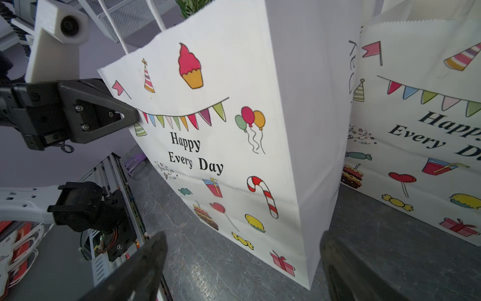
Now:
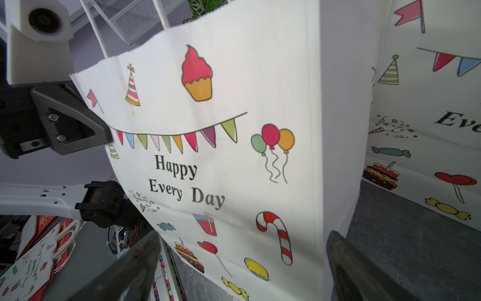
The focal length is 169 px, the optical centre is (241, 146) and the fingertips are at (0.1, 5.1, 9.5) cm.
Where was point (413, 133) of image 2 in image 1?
[373, 140]
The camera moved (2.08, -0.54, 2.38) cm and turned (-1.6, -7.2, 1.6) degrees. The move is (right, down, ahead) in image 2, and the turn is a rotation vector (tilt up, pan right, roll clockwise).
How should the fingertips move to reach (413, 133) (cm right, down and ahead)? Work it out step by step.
Same point in image 1: (373, 140)
Lens distortion: small
Without the rotation = (373, 140) rotated by (1.6, 7.2, -1.6) degrees = (411, 130)
Parallax in y = 130 − 133 = -3 px, too small to triangulate
Depth ≈ 18.2 cm
Right of the camera = (x − centre x) × depth ÷ focal length = (413 − 241) × 18.2 ÷ 169 = 18.5 cm
Down from the camera = (y − centre y) × depth ÷ focal length = (133 − 146) × 18.2 ÷ 169 = -1.4 cm
Offset = (right, down, depth) − fingertips = (18.5, -1.4, 18.2) − (0.1, 5.1, 9.5) = (18.4, -6.5, 8.7) cm
Between the fingers? no
